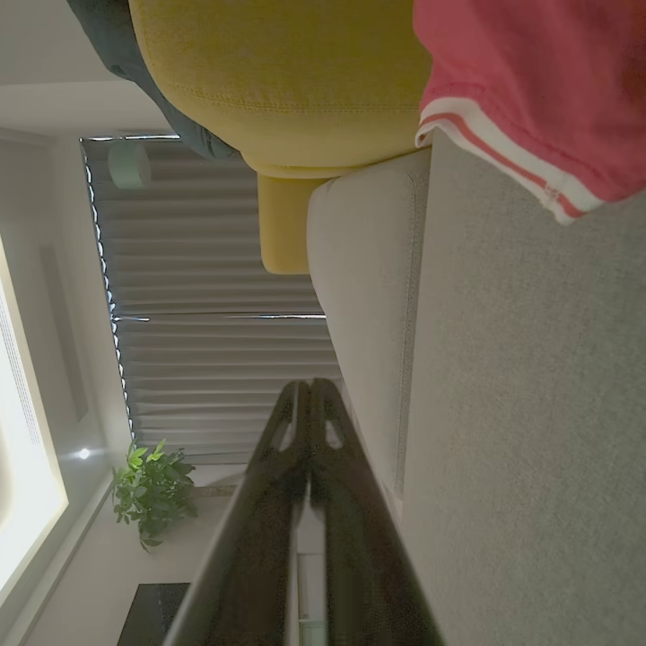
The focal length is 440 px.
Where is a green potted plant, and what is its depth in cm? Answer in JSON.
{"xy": [151, 489], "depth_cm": 351.4}
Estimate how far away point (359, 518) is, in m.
0.065
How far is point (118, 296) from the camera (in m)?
3.817
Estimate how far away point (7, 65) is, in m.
1.570
